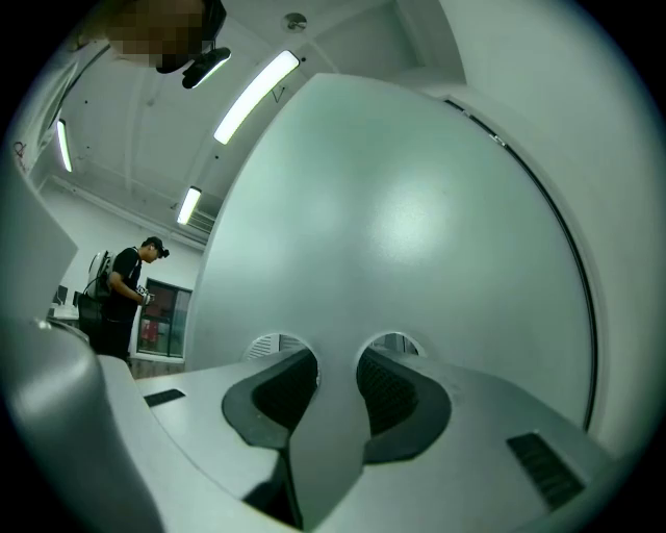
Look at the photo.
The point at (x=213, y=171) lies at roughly 259.0 centimeters from the camera.
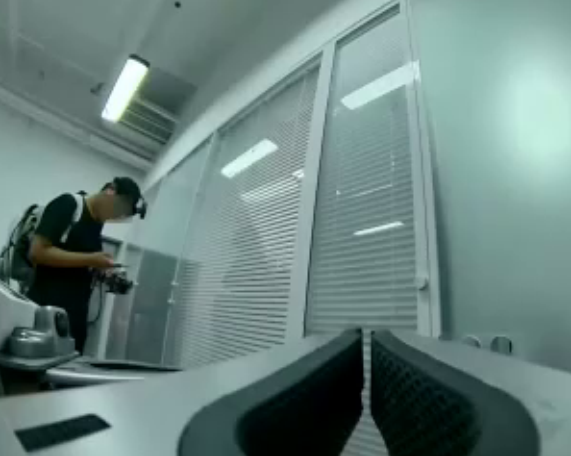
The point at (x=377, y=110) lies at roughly 90.5 centimeters from the camera.
